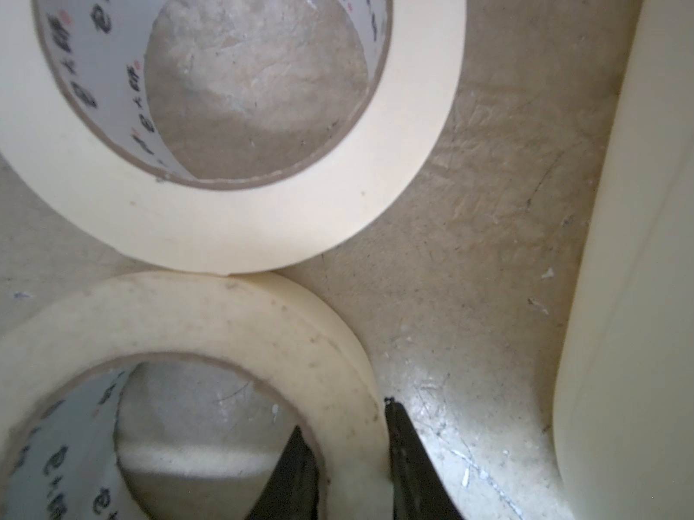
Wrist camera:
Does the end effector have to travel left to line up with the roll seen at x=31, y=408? yes
